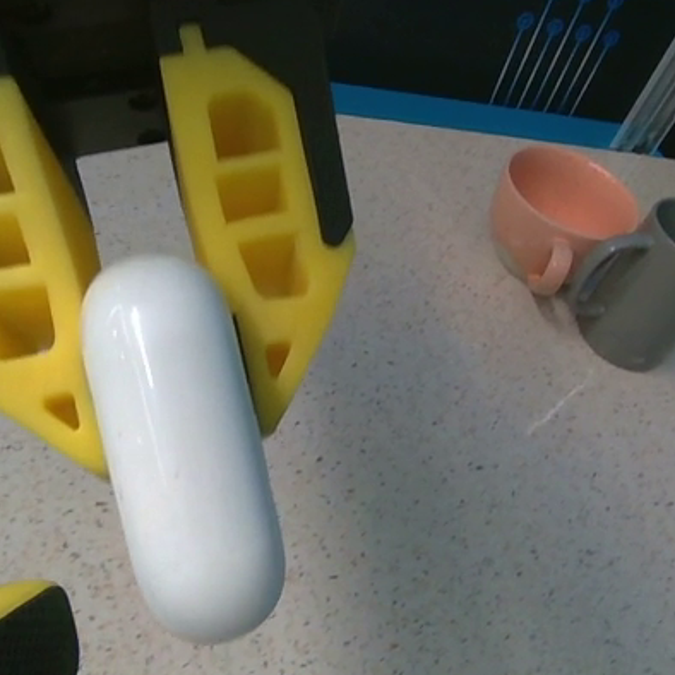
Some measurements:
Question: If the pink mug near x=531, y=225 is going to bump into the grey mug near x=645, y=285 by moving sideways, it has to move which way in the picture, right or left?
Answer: right

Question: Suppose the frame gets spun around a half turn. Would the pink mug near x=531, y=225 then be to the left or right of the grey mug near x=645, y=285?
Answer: right

